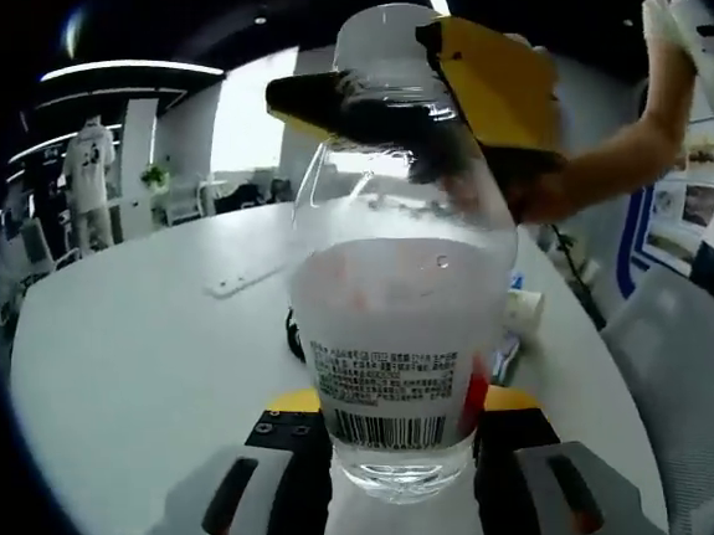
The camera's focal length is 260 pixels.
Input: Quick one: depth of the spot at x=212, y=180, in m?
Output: 2.867 metres
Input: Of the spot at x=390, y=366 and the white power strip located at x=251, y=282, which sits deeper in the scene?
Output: The white power strip located at x=251, y=282
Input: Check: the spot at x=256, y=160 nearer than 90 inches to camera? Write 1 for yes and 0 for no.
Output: 0
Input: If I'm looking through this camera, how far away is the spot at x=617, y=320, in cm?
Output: 26.7 centimetres
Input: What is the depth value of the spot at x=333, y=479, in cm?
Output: 13.6 centimetres
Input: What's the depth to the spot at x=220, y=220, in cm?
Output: 84.7 centimetres
